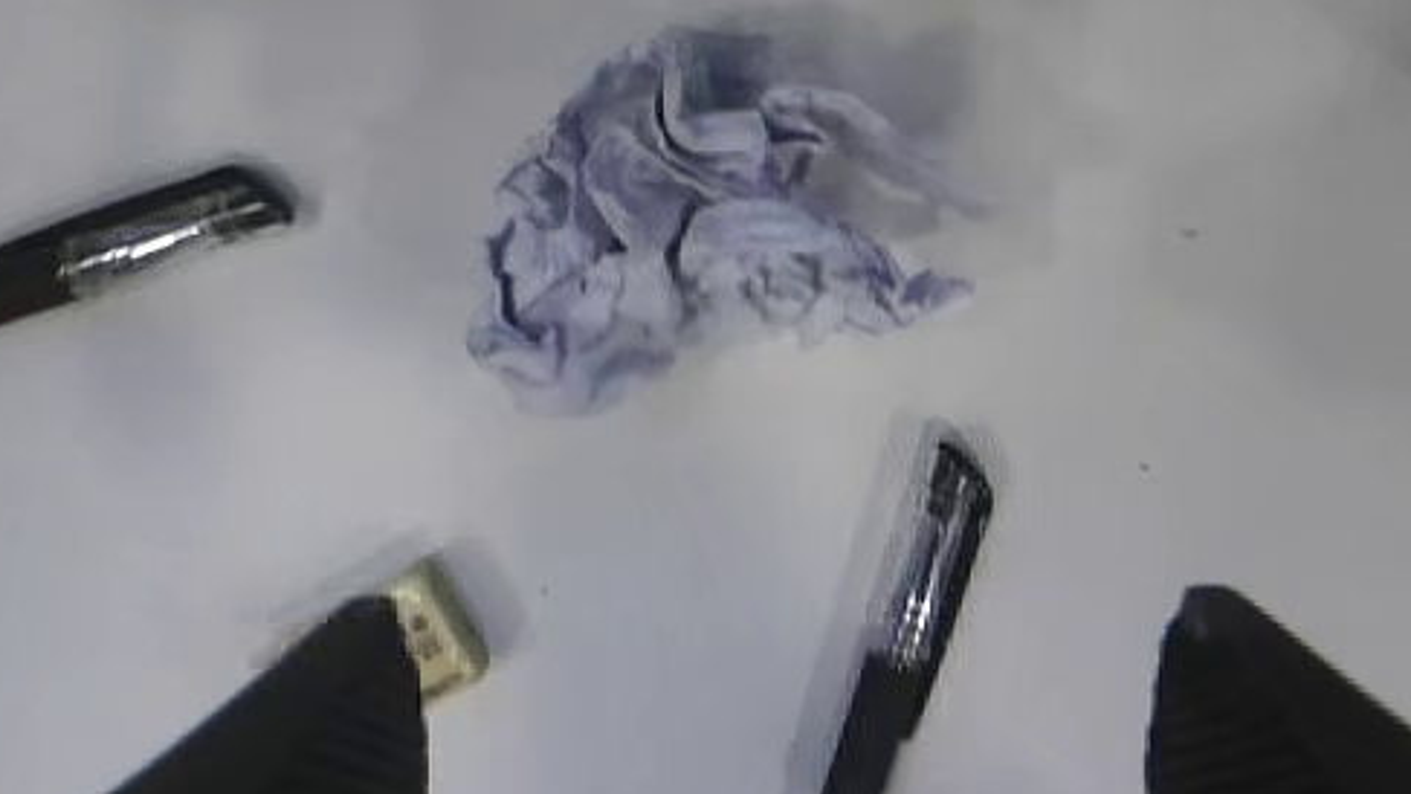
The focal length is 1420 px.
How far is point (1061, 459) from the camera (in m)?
0.249
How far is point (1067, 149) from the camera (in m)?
0.245
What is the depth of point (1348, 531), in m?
0.250
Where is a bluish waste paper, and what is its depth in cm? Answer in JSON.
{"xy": [691, 204], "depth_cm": 20.7}
